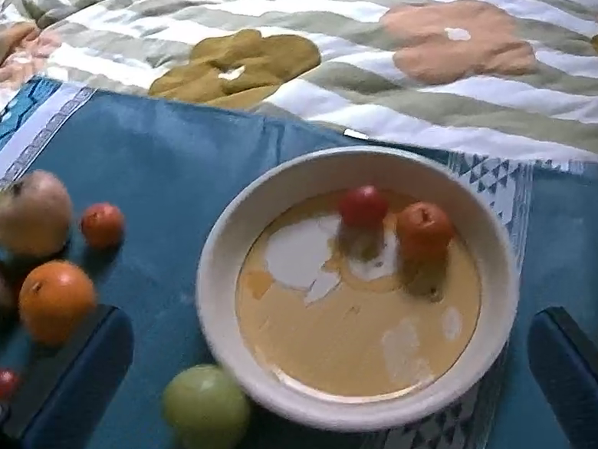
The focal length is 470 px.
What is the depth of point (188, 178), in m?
0.39
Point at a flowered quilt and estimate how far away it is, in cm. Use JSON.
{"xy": [468, 42], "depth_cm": 79.4}
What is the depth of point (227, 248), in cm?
31.3
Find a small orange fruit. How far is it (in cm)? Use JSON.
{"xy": [58, 295], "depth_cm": 27.1}
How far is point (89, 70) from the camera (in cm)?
86.7
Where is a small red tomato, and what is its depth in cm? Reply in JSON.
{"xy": [361, 209], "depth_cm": 32.5}
